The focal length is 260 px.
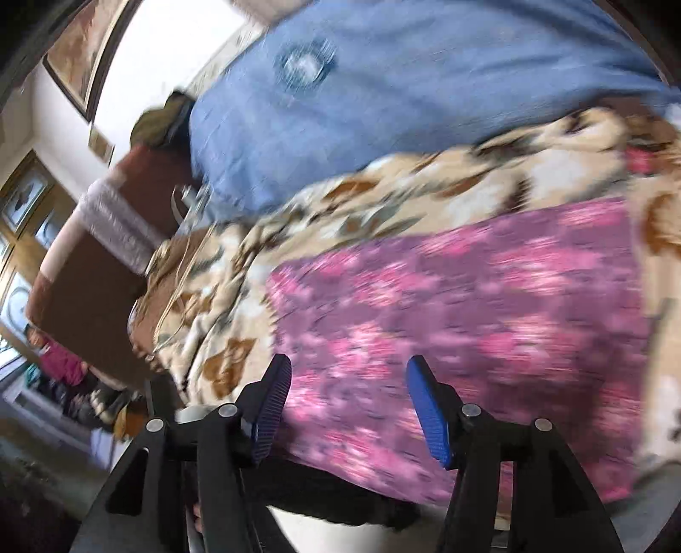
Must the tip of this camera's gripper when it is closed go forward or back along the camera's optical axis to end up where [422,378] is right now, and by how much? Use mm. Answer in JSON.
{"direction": "back", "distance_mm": 32}

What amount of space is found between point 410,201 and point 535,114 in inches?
10.78

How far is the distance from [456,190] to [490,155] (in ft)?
0.313

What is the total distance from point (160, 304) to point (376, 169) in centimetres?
57.8

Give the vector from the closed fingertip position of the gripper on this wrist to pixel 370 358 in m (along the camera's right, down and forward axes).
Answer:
(0.021, 0.023, 0.094)

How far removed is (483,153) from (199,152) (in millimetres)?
753

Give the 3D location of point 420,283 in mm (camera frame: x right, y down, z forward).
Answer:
(67, -6, 226)

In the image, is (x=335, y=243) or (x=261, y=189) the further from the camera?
(x=261, y=189)

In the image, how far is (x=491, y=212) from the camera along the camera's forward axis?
272 mm

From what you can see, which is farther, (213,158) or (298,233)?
(213,158)

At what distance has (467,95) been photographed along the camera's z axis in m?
0.303

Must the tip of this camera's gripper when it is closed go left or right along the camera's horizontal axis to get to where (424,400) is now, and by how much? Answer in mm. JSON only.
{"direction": "right", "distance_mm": 29}

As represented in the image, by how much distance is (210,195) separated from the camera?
0.682m

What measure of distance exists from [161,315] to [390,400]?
0.567m

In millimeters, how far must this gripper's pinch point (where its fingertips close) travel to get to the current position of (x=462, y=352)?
101

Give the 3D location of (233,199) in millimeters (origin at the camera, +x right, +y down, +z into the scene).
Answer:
(-315, -257, 660)

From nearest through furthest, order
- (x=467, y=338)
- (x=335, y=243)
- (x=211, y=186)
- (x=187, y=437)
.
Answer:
(x=187, y=437) < (x=467, y=338) < (x=335, y=243) < (x=211, y=186)

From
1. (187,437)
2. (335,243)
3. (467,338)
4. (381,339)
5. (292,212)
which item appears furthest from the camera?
(292,212)

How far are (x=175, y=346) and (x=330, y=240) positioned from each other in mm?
408

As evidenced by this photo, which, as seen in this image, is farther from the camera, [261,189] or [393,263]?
[261,189]

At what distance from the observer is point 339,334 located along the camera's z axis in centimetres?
24.7

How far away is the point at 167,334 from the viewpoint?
0.491 metres

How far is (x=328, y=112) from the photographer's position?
430 millimetres

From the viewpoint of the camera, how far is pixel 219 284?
1.703 feet

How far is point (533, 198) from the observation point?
0.243 meters

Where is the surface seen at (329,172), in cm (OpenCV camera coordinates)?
(-3.4, -25.0, 51.7)

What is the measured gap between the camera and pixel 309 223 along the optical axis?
47.8 centimetres
